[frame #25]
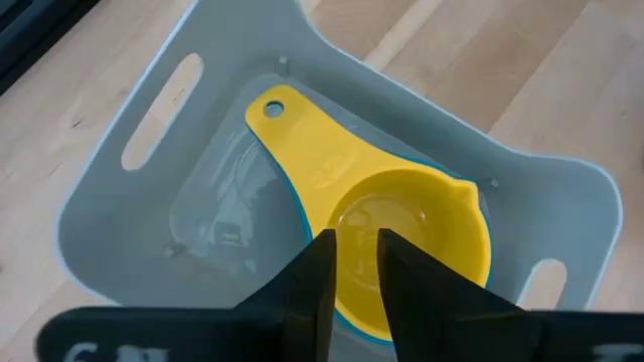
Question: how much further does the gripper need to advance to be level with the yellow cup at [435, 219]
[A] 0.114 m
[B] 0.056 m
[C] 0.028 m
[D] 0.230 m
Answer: B

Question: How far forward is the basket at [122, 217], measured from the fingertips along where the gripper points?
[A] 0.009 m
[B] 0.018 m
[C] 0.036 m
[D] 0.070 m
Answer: C

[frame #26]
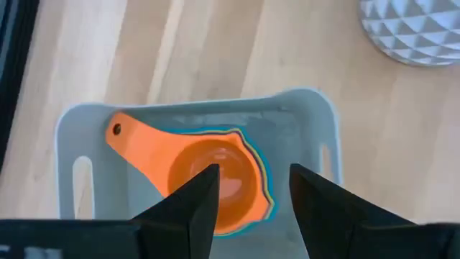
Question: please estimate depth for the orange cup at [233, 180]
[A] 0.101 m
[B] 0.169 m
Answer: B

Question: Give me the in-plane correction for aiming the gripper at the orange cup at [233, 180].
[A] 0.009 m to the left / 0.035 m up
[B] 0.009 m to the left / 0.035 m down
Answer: B

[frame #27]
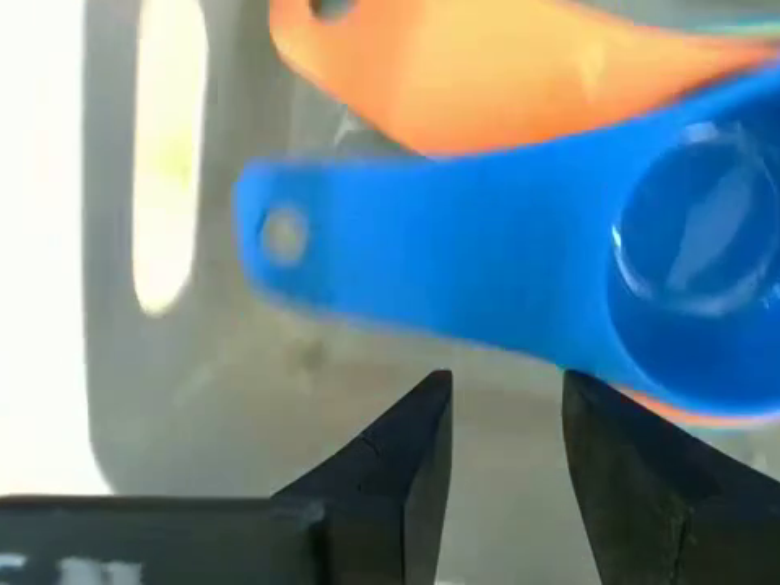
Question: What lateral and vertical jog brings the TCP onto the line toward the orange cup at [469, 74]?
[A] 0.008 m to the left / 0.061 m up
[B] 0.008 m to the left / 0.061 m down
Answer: A

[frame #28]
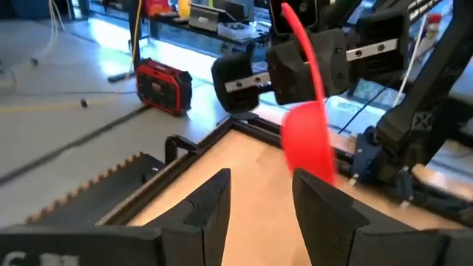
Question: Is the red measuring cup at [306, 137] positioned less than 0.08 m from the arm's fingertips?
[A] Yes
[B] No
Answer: A

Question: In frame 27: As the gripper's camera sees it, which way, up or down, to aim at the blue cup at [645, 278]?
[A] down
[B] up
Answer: B

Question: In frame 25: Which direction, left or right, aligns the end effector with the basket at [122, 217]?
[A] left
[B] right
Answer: A

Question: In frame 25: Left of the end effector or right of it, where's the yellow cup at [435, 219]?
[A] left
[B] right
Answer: B

